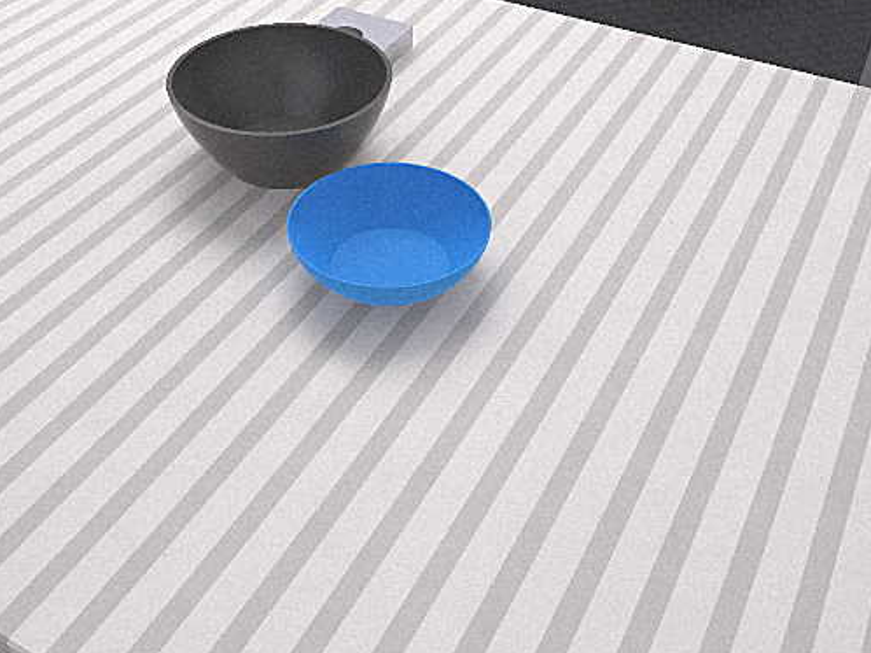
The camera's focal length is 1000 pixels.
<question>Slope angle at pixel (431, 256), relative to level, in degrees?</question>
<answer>0°</answer>
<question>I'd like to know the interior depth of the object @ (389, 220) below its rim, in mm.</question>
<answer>38mm</answer>
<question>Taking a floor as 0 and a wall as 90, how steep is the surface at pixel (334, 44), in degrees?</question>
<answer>75°</answer>
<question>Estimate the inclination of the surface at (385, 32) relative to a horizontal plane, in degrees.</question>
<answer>1°</answer>
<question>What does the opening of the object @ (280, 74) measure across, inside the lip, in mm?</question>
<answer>158mm</answer>
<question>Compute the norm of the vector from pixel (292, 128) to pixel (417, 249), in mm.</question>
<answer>181mm</answer>
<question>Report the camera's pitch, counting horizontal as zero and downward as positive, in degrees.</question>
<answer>44°</answer>
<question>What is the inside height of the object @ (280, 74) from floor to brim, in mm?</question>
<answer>65mm</answer>
